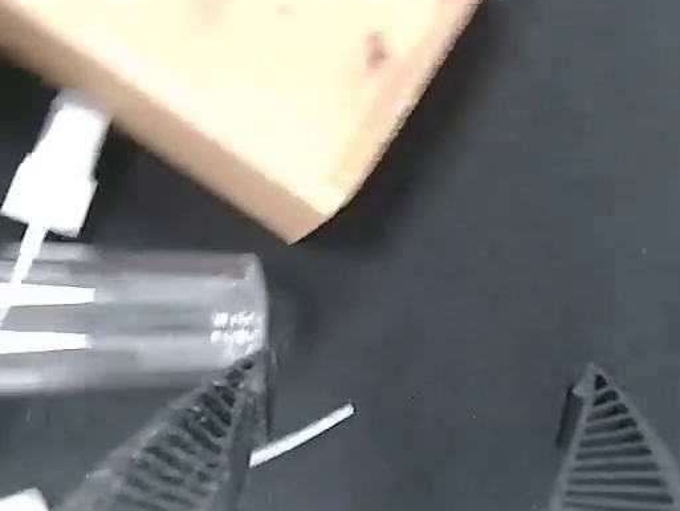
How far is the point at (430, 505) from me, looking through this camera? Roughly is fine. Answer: 22 centimeters
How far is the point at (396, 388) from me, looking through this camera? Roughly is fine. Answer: 23 centimeters
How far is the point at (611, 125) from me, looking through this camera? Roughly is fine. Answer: 26 centimeters
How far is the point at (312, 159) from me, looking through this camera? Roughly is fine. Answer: 22 centimeters
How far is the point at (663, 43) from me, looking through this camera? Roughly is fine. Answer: 27 centimeters
